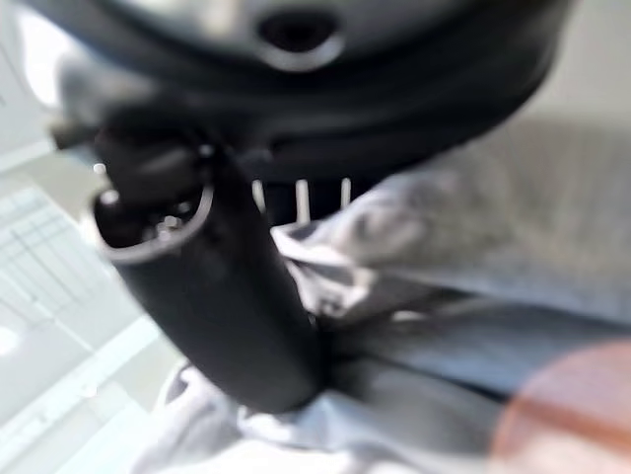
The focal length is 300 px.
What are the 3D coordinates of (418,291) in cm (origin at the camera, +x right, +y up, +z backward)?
(2.8, -1.2, -8.0)

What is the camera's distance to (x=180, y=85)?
4.0cm

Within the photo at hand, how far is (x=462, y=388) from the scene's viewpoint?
0.07 metres

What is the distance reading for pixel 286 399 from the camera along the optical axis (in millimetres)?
79

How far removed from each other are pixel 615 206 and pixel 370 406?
0.331ft

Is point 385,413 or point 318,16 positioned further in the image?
point 385,413

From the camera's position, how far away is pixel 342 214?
0.09 metres

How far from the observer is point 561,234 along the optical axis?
86mm

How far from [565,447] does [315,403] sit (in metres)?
0.06

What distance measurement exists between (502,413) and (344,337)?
40 millimetres

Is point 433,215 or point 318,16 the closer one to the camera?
point 318,16

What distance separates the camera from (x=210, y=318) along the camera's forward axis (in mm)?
57

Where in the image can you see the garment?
(472, 238)

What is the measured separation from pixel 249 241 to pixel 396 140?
1.24 inches

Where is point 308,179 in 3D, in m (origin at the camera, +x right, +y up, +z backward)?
(-0.001, 0.014, -0.062)

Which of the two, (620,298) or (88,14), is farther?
(620,298)

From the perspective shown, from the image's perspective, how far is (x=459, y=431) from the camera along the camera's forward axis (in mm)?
68

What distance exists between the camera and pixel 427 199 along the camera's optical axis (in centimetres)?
7.8
